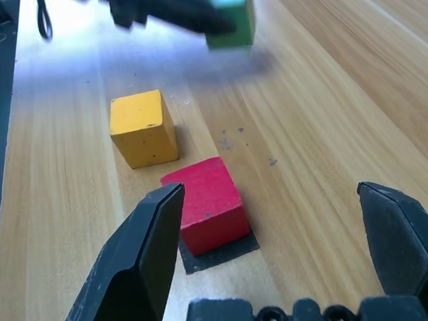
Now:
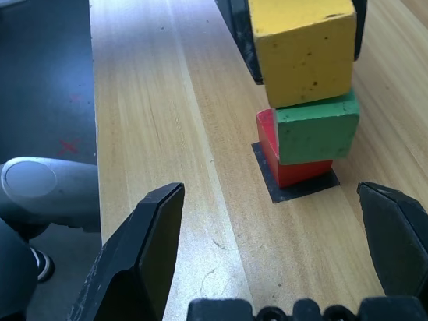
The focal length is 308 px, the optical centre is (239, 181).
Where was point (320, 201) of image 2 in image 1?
[237, 269]
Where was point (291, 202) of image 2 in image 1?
[206, 271]
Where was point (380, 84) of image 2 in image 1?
[304, 134]
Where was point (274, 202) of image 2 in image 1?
[187, 273]
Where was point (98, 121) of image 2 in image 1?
[5, 186]
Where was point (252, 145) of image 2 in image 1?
hidden
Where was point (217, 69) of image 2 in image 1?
hidden
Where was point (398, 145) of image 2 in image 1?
[322, 199]
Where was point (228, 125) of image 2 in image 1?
[144, 186]
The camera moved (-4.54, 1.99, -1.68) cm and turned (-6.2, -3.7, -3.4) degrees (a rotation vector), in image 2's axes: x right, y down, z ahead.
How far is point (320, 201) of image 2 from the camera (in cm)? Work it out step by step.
In image 1: (237, 269)
Lens distortion: small
Without the rotation = (237, 269) rotated by (6.2, 3.7, 3.4) degrees = (253, 234)
Disparity in x = 253 - 320 = -67 px
Pixels from centre = 253 - 239 = 14 px
Depth = (focal length * move right - pixels from centre * move ahead) / disparity = (308 * (-4.54) - 14 * (-1.68)) / (-67) = (-1398.32 - (-23.52)) / (-67) = -1374.8 / (-67) = 20.5 cm
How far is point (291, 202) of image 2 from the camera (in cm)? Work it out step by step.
In image 1: (206, 271)
Lens distortion: small
Without the rotation = (206, 271) rotated by (6.2, 3.7, 3.4) degrees = (222, 234)
Disparity in x = 222 - 291 = -69 px
Pixels from centre = 222 - 239 = -17 px
Depth = (focal length * move right - pixels from centre * move ahead) / disparity = (308 * (-4.54) - (-17) * (-1.68)) / (-69) = (-1398.32 - 28.56) / (-69) = -1426.88 / (-69) = 20.7 cm
